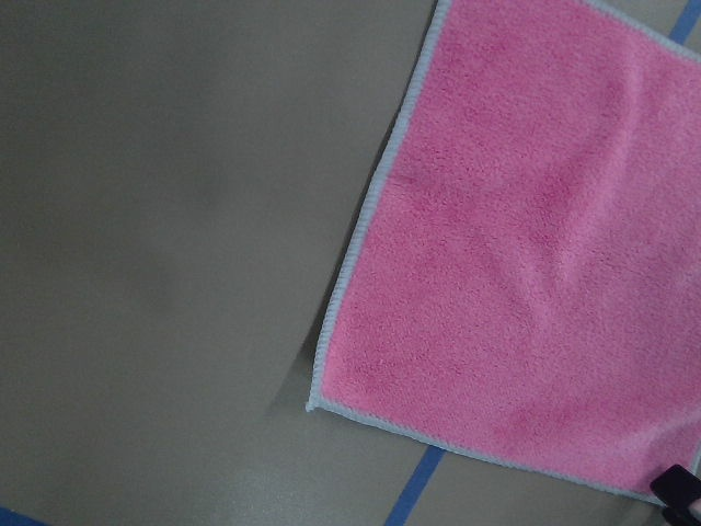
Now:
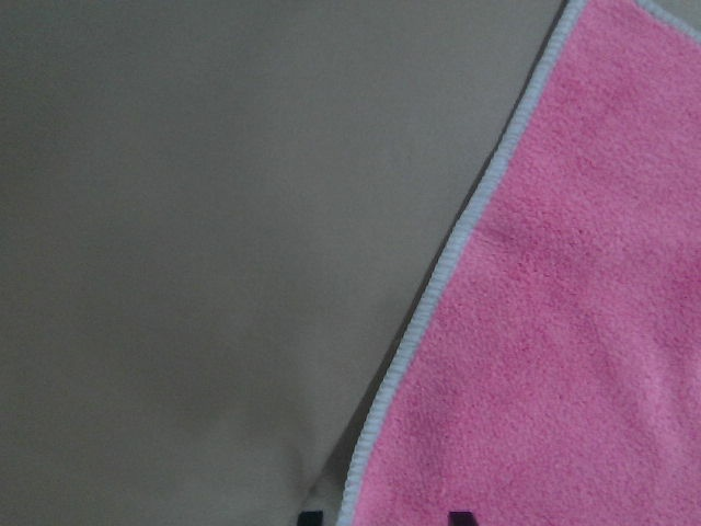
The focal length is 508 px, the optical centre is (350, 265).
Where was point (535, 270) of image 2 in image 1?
[435, 201]
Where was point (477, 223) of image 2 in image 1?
[389, 172]
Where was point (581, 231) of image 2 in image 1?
[467, 168]
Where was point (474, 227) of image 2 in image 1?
[387, 175]
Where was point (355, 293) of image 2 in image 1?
[304, 236]
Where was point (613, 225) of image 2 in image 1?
[494, 158]
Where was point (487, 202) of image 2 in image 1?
[396, 154]
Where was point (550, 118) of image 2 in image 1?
[439, 79]
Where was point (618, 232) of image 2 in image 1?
[497, 163]
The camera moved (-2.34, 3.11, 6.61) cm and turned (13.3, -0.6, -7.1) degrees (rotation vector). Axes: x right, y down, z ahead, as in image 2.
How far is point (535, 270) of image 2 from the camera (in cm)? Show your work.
Same point in image 1: (435, 201)
Lens distortion: small
With the camera's turn undone = (435, 201) rotated by (-13.3, 0.6, 7.1) degrees = (440, 331)
Parallax in x = 440 - 535 = -95 px
Pixels from centre = 440 - 350 = 90 px
Depth = (focal length · move right - pixels from centre · move ahead) / parallax = (508 · (-2.34) - 90 · 6.61) / (-95) = (-1188.72 - 594.9) / (-95) = -1783.62 / (-95) = 18.8 cm
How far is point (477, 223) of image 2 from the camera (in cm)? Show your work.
Same point in image 1: (389, 172)
Lens distortion: small
With the camera's turn undone = (389, 172) rotated by (-13.3, 0.6, 7.1) degrees = (398, 296)
Parallax in x = 398 - 477 = -79 px
Pixels from centre = 398 - 350 = 48 px
Depth = (focal length · move right - pixels from centre · move ahead) / parallax = (508 · (-2.34) - 48 · 6.61) / (-79) = (-1188.72 - 317.28) / (-79) = -1506 / (-79) = 19.1 cm
